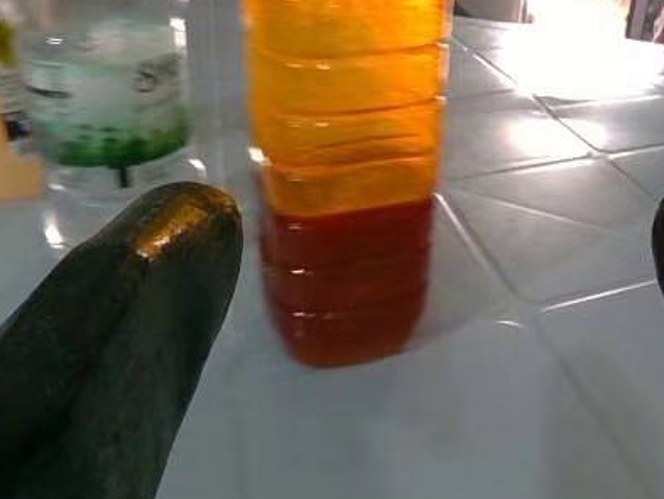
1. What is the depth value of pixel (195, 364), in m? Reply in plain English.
The depth of pixel (195, 364) is 0.091 metres.
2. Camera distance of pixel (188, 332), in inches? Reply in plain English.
Looking through the camera, pixel (188, 332) is about 3.4 inches away.
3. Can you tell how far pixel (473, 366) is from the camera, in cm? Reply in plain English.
The distance from the camera to pixel (473, 366) is 22.9 centimetres.
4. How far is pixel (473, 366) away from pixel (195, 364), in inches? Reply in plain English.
Pixel (473, 366) and pixel (195, 364) sit about 6.1 inches from each other.
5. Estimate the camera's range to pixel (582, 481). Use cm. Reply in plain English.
Pixel (582, 481) appears at a camera distance of 18.7 centimetres.
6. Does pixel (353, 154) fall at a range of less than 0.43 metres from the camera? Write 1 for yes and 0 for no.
1
